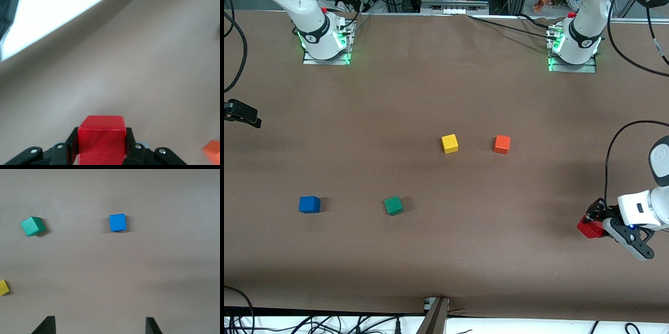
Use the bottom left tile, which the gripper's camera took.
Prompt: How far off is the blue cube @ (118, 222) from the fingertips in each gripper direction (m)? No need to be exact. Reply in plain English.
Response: Should be 0.03 metres to the right, 0.15 metres up and 0.34 metres forward.

